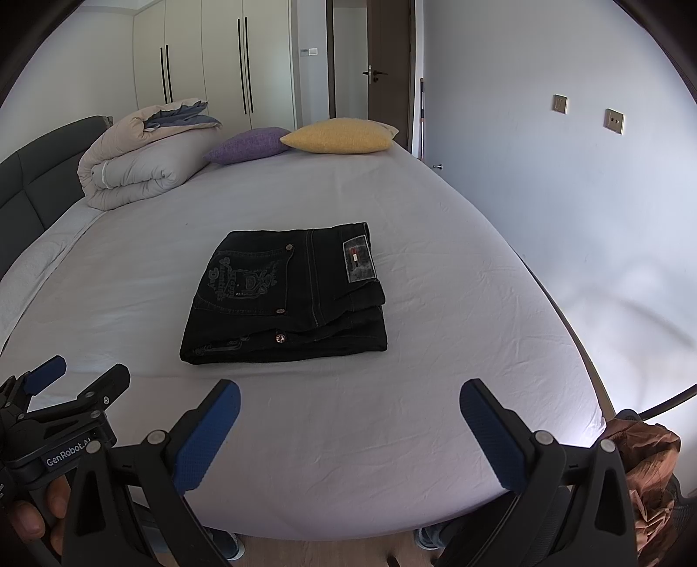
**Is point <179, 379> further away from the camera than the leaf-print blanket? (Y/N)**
not in this picture

**At which pixel can you see a rolled duvet, and how far away, in metres?**
<144, 166>, 0.796 m

**how far away is point <564, 351> from the camera in this shot
[metres]**
0.264 m

**Point to a bed, then give the depth in metres.**
<436, 349>, 0.290 m

**Where in the image can you see the folded black jeans?**
<288, 297>

